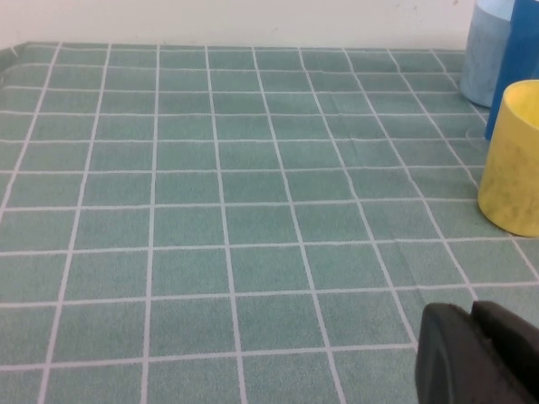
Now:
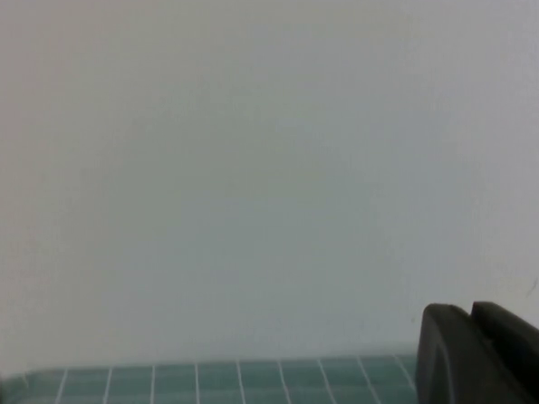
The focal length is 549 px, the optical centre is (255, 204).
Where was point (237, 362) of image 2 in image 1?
[252, 47]
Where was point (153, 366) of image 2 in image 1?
[158, 45]
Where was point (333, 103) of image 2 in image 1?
out of view
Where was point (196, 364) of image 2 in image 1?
[205, 46]
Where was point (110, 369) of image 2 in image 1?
[109, 44]
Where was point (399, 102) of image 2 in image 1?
out of view
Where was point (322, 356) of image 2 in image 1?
[348, 45]
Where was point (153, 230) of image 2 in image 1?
out of view
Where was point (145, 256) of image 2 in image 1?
out of view
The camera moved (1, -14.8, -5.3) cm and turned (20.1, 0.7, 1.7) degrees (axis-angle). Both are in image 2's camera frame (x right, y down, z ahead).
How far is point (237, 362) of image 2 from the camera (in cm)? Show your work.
Match in image 1: (252, 47)
Lens distortion: small
Corrected for the turn = (252, 47) rotated by (-20.1, -0.7, -1.7) degrees = (244, 244)
Disparity in y = 244 - 362 = -118 px
Pixels from centre = 244 - 204 = 40 px
Depth = (focal length * move down - pixels from centre * move ahead) / disparity = (549 * (-14.8) - 40 * (-5.3)) / (-118) = (-8125.2 - (-212)) / (-118) = -7913.2 / (-118) = 67.1 cm
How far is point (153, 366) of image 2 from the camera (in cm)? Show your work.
Match in image 1: (158, 45)
Lens distortion: small
Corrected for the turn = (158, 45) rotated by (-20.1, -0.7, -1.7) degrees = (153, 245)
Disparity in y = 245 - 366 = -121 px
Pixels from centre = 245 - 204 = 41 px
Depth = (focal length * move down - pixels from centre * move ahead) / disparity = (549 * (-14.8) - 41 * (-5.3)) / (-121) = (-8125.2 - (-217.3)) / (-121) = -7907.9 / (-121) = 65.4 cm
